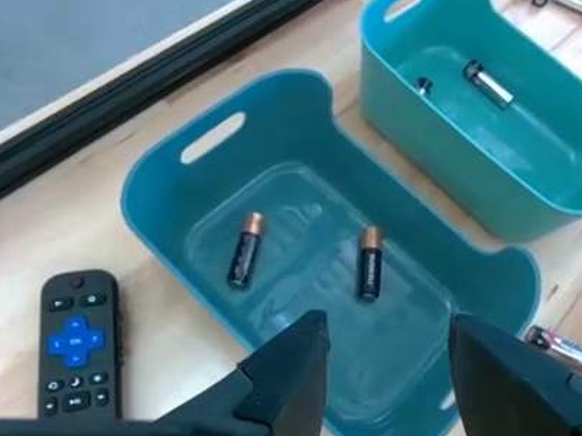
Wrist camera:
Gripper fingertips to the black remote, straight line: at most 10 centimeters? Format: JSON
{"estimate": false}
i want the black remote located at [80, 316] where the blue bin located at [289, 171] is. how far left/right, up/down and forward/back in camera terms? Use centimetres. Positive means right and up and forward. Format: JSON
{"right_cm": 10.8, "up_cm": 9.5, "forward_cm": 7.5}
